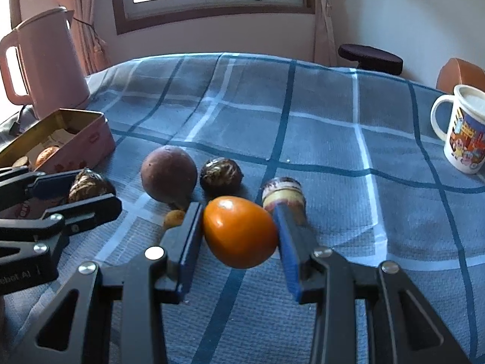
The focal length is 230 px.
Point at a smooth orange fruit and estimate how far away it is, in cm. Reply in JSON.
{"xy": [240, 231], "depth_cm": 9.6}
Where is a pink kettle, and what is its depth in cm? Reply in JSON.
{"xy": [51, 71], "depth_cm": 32.0}
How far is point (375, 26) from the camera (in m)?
1.791
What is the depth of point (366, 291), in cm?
6.1
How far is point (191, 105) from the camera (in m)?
0.350
